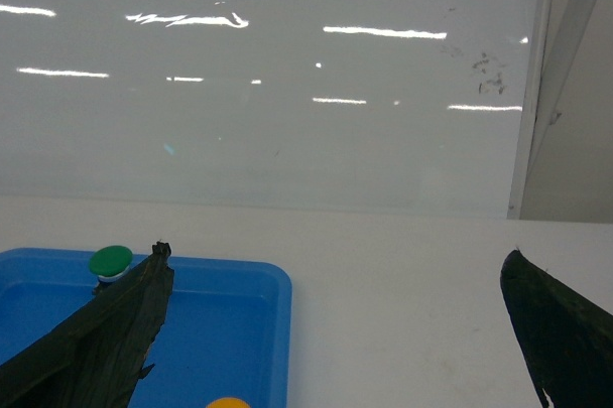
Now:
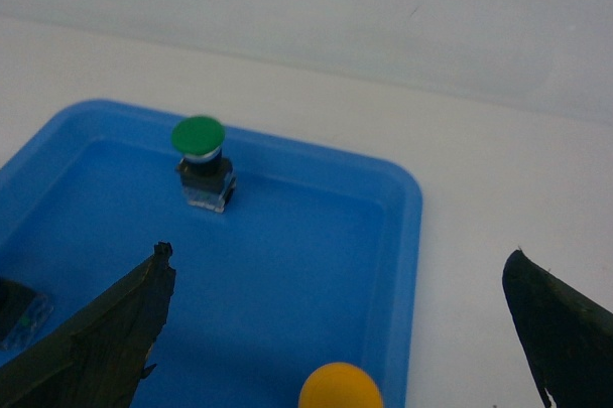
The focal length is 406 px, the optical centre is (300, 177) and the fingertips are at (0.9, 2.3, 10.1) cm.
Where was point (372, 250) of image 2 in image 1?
[259, 333]
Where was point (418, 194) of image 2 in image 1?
[289, 283]
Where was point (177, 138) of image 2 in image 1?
[94, 263]
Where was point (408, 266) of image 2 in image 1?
[282, 336]
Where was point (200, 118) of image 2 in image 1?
[111, 247]
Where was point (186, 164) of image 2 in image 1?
[100, 287]
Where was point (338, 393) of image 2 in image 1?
out of view
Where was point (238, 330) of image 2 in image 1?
out of view
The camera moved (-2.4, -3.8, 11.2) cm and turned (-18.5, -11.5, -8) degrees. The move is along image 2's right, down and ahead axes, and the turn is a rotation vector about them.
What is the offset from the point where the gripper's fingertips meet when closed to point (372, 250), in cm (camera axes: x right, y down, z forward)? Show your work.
Match in image 1: (259, 333)
Lens distortion: small
Corrected for the turn = (259, 333) rotated by (18.5, 11.5, 8) degrees = (330, 193)
Disparity in y = 193 - 250 = -57 px
Pixels from centre = 193 - 177 = 16 px
Depth = (focal length * move down - pixels from centre * move ahead) / disparity = (406 * (-3.8) - 16 * 11.2) / (-57) = (-1542.8 - 179.2) / (-57) = -1722 / (-57) = 30.2 cm
Right of the camera = (x - centre x) * depth / focal length = (372 - 300) * 30.2 / 406 = 5.4 cm
Down from the camera = (y - centre y) * depth / focal length = (250 - 177) * 30.2 / 406 = 5.4 cm
Offset = (right, down, depth) - fingertips = (5.4, 5.4, 30.2) - (0.9, 2.3, 10.1) = (4.5, 3.1, 20.1) cm
Between the fingers? no
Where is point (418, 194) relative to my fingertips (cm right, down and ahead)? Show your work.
Match in image 1: (289, 283)
Lens distortion: small
Corrected for the turn = (289, 283) rotated by (18.5, 11.5, 8) degrees = (365, 153)
Disparity in x = 365 - 418 = -53 px
Pixels from centre = 365 - 300 = 65 px
Depth = (focal length * move right - pixels from centre * move ahead) / disparity = (406 * (-2.4) - 65 * 11.2) / (-53) = (-974.4 - 728) / (-53) = -1702.4 / (-53) = 32.1 cm
Right of the camera = (x - centre x) * depth / focal length = (418 - 300) * 32.1 / 406 = 9.3 cm
Down from the camera = (y - centre y) * depth / focal length = (194 - 177) * 32.1 / 406 = 1.3 cm
Offset = (right, down, depth) - fingertips = (9.3, 1.3, 32.1) - (0.9, 2.3, 10.1) = (8.4, -1.0, 22.0) cm
Between the fingers? no
